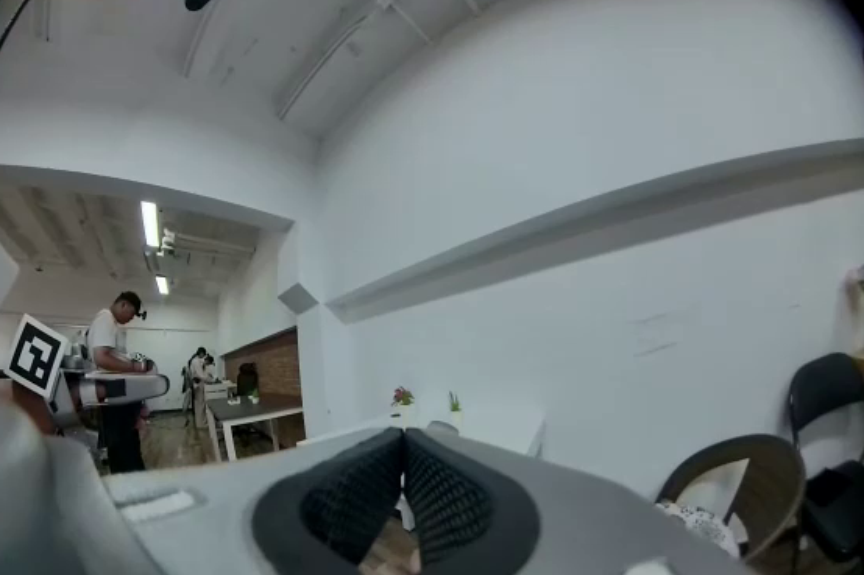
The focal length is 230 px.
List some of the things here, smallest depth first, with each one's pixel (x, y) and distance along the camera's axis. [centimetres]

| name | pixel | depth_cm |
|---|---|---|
| white desk | [518, 429] | 75.2 |
| flower vase | [407, 413] | 114.3 |
| small green potted plant | [403, 401] | 115.7 |
| white desk | [230, 415] | 153.0 |

